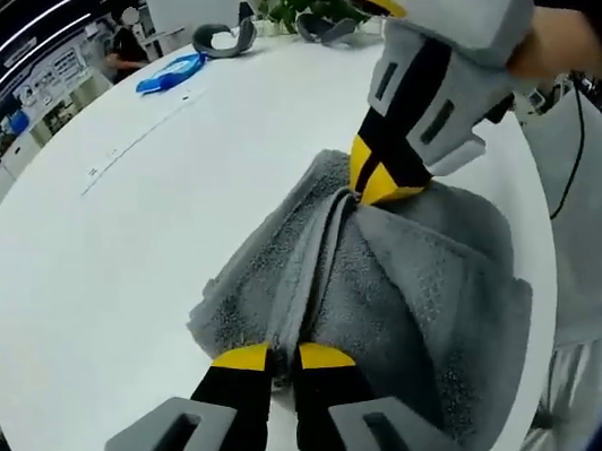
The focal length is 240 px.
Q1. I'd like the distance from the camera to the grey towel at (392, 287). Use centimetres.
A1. From where the picture was taken, the grey towel at (392, 287) is about 13 centimetres away.

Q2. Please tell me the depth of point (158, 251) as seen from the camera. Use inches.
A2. Point (158, 251) is at a depth of 7 inches.

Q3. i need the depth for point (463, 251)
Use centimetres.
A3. The camera sees point (463, 251) at a depth of 13 centimetres.

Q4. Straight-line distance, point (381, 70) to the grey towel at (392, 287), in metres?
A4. A string stretched from point (381, 70) to the grey towel at (392, 287) would measure 0.13 metres.

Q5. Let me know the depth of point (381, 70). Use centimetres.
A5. Looking through the camera, point (381, 70) is about 12 centimetres away.

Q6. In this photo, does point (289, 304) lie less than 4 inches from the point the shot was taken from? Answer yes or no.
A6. No

